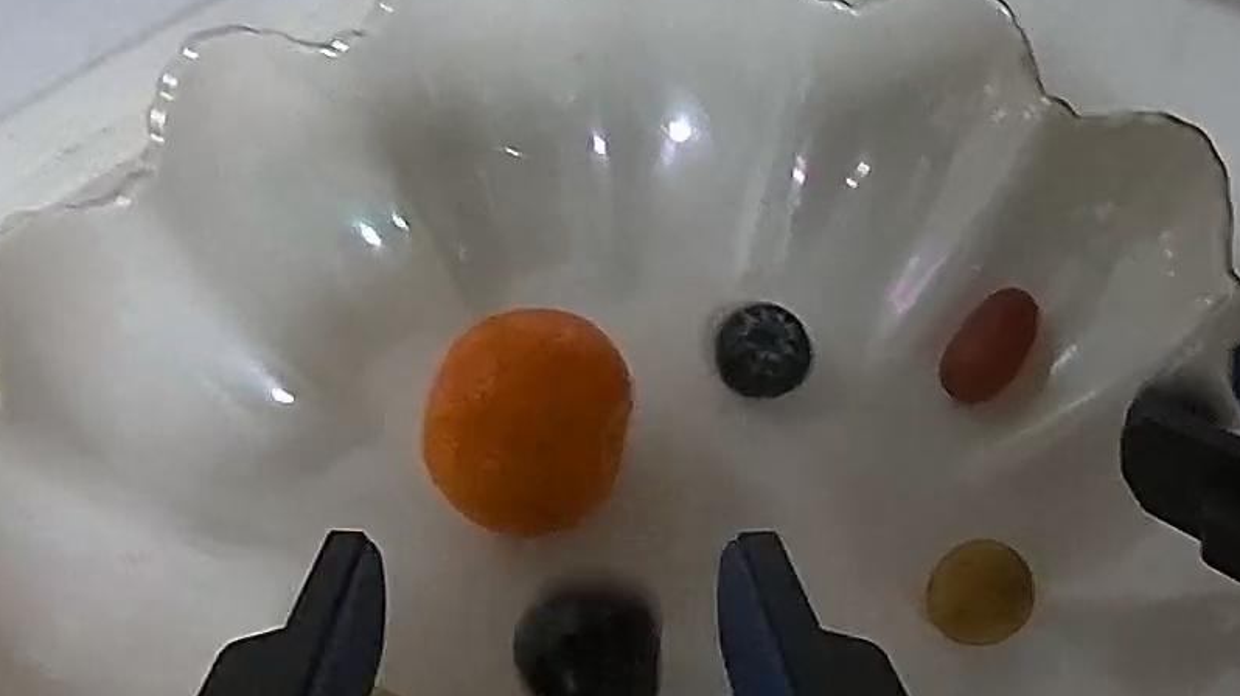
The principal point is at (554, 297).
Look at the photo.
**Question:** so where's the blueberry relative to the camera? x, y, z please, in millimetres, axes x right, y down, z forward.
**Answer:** 47, 8, 207

